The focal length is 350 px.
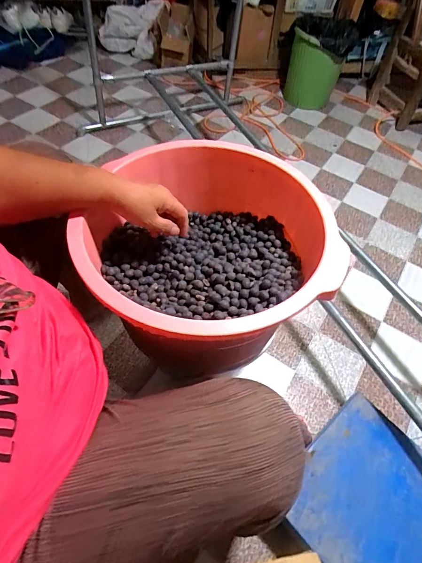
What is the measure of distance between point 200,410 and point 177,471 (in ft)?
0.19

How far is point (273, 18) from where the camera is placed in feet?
4.41

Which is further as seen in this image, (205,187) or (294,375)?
(294,375)

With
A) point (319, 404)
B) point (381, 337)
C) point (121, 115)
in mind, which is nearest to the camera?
point (319, 404)

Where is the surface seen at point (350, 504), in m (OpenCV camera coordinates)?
(0.251, 0.400, 0.629)

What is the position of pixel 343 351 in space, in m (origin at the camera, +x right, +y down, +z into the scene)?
(0.348, 0.184, 0.916)

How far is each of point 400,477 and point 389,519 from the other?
8.0 cm

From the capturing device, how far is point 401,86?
5.317ft

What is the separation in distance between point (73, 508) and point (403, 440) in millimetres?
670

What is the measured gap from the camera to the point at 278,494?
1.100 feet

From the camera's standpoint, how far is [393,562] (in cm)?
58.5

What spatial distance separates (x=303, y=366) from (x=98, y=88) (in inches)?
43.25

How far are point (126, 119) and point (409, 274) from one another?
1.13 meters

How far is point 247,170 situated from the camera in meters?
0.59

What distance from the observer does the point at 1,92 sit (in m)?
1.27

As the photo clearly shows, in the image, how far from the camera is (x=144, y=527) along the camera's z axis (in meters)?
0.30

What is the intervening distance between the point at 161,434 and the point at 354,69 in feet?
6.71

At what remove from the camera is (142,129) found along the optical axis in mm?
1302

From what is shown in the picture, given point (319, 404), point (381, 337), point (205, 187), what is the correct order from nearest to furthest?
point (205, 187) < point (319, 404) < point (381, 337)

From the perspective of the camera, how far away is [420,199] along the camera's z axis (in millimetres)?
1334

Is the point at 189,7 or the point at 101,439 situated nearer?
the point at 101,439

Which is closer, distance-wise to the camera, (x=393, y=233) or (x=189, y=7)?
(x=393, y=233)

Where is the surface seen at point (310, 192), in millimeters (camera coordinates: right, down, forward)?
(150, -134, 529)
